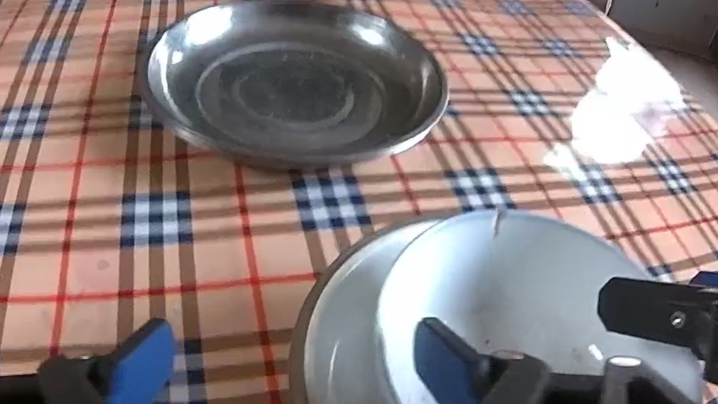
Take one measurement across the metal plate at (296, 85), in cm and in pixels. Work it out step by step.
Physical size ≈ 20.8 cm
Opposite edges: (142, 85), (446, 85)
Size in the image = 446 - 142 = 304 px
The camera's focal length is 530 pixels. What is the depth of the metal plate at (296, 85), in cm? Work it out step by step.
Distance from the camera = focal length × physical size / size in the image = 530 × 20.8 / 304 = 36.3 cm
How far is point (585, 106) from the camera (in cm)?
42.5
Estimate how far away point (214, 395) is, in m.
0.222
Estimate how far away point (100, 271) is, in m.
0.265
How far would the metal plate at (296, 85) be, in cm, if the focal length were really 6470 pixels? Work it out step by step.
Distance from the camera = focal length × physical size / size in the image = 6470 × 20.8 / 304 = 442.7 cm
